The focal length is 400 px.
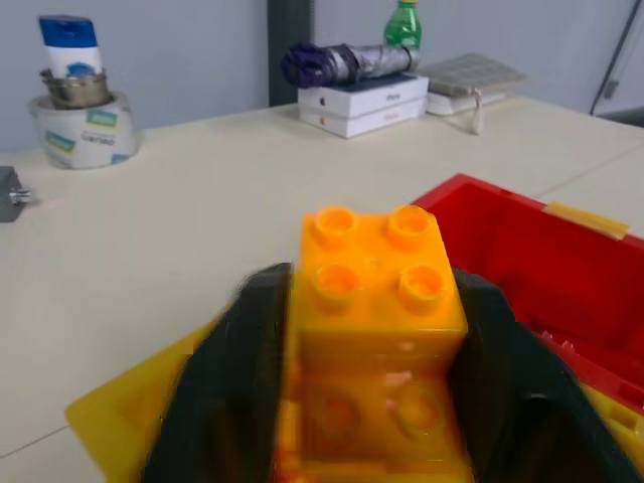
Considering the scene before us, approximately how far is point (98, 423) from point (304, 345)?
7.7cm

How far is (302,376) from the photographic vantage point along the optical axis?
3.25 inches

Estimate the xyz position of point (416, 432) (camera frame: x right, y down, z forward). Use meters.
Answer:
(0.018, 0.036, 0.076)

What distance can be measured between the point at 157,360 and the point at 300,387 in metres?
0.070

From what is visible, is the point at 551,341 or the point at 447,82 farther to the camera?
the point at 447,82

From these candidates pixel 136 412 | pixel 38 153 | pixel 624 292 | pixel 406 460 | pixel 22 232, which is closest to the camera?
pixel 406 460

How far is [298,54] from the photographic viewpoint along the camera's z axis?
0.474 metres

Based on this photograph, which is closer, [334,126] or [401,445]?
[401,445]

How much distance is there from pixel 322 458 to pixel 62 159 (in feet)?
1.433

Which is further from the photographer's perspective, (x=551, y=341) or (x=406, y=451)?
(x=551, y=341)

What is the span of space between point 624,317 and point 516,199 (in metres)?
0.086

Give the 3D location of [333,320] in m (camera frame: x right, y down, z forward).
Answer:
(0.002, 0.015, 0.076)

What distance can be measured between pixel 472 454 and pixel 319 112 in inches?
19.94

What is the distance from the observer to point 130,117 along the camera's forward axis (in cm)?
42.7

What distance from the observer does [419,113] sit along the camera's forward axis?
0.606m

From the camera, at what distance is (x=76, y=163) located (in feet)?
1.319

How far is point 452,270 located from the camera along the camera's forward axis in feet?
0.302

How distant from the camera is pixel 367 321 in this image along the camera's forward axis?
7.6cm

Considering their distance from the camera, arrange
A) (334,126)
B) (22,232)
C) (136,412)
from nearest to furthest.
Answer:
1. (136,412)
2. (22,232)
3. (334,126)

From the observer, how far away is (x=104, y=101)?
40.4 cm

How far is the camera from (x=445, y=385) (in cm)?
8.2

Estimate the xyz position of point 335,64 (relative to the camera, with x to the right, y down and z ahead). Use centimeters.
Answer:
(1.7, -22.4, 49.6)
